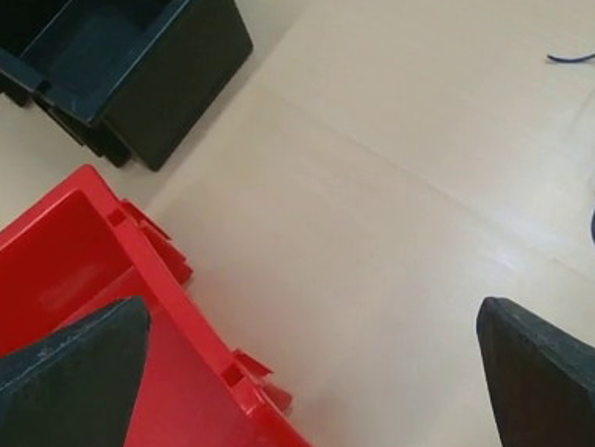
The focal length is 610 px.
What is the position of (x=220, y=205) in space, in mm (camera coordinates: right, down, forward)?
(-42, -10, 346)

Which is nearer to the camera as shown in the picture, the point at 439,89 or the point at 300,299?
the point at 300,299

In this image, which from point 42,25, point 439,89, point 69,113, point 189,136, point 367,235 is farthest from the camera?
point 42,25

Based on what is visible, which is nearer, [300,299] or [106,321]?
[106,321]

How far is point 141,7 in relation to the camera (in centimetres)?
41.3

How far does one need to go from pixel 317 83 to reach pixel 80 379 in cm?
27.8

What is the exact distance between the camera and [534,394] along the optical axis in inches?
4.16

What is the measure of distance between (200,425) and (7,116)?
0.243m

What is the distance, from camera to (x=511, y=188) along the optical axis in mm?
313

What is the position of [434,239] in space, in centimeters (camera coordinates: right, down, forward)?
(7.1, 0.8, 31.1)

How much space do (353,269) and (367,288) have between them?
13 mm

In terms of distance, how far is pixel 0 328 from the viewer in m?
0.298

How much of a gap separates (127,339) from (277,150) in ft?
0.739

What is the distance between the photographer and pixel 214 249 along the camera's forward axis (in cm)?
33.6

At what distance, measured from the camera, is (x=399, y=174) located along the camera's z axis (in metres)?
0.330

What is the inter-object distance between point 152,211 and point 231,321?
0.273 feet

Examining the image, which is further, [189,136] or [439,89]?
[189,136]

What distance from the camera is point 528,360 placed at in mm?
108

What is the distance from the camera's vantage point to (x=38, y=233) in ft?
0.901

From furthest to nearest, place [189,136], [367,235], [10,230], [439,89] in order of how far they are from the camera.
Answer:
[189,136]
[439,89]
[367,235]
[10,230]

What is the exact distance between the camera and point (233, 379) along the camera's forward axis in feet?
0.762

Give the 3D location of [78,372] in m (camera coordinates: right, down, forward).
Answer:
(-0.040, 0.027, 0.113)

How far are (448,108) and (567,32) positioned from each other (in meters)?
0.083
